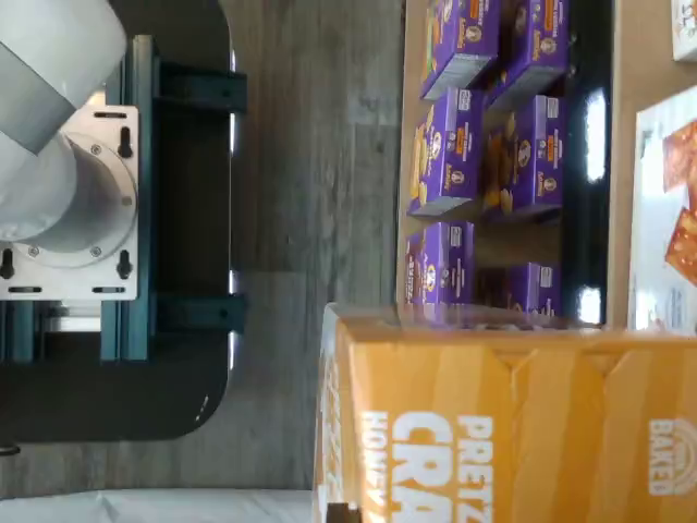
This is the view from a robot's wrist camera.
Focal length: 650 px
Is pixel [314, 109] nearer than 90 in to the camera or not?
Yes.

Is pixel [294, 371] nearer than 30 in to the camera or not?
No.

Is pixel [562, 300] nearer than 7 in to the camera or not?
No.

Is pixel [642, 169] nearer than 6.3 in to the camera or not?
No.

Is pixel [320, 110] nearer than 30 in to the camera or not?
No.

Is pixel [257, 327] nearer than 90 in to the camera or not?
Yes.

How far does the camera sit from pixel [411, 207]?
38.9 in.

